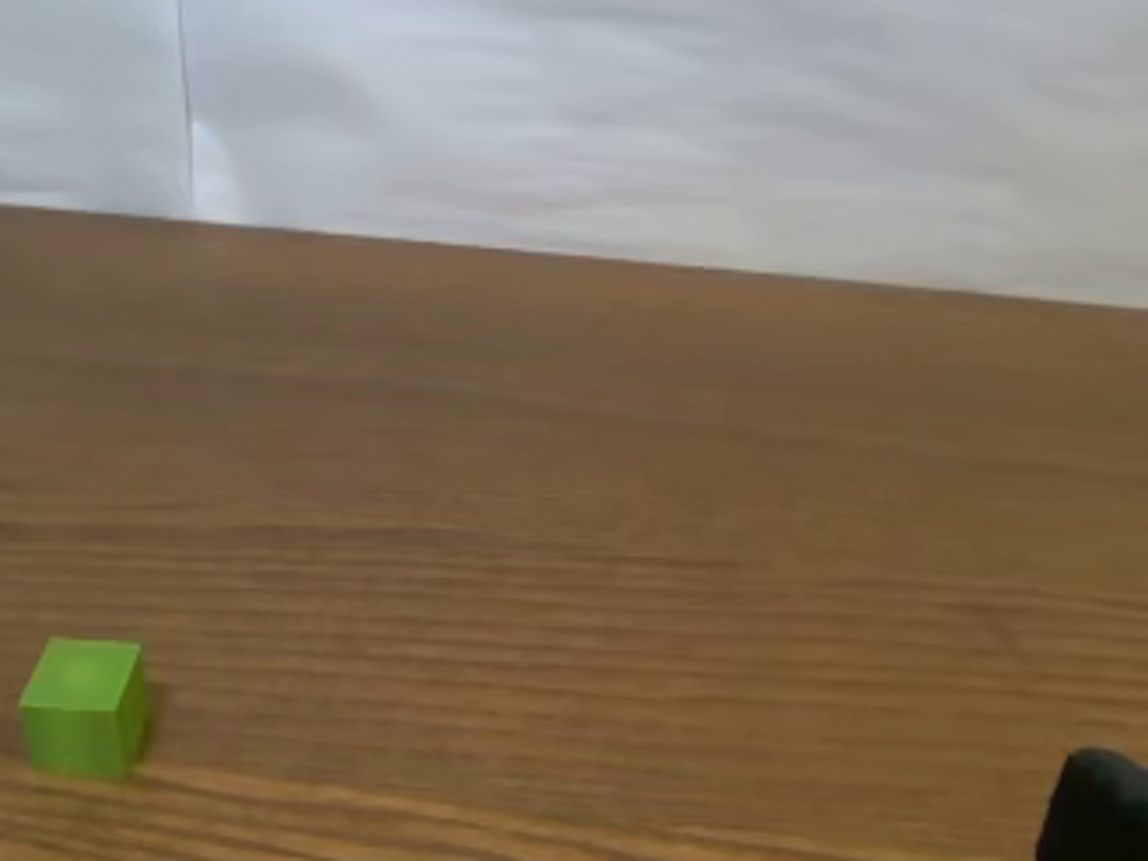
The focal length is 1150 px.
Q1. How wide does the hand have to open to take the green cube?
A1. 1.3 inches

